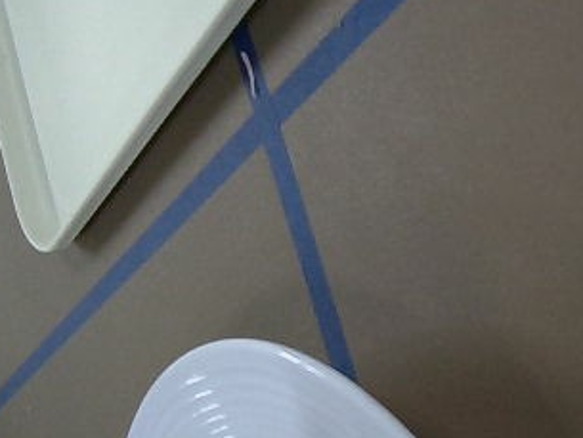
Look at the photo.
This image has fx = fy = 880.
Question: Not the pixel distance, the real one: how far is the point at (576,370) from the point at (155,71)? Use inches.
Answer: 7.8

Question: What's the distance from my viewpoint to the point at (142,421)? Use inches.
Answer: 10.8

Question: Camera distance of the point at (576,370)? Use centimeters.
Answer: 17.8

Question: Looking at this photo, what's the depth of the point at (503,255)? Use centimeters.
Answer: 19.3

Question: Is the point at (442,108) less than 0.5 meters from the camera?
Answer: yes

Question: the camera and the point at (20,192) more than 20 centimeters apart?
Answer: yes

